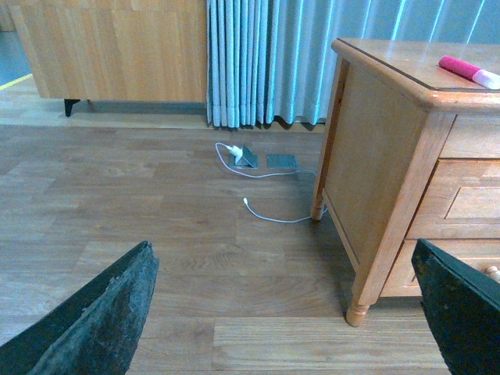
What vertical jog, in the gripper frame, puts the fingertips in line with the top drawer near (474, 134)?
The gripper should go 7.0cm down.
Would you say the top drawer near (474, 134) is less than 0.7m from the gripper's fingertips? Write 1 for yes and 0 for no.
1
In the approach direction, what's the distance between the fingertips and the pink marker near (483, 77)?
Around 32.9cm to go.
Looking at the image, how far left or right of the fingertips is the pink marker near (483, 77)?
That's 28.4cm to the right.
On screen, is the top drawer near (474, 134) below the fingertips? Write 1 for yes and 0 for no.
0.
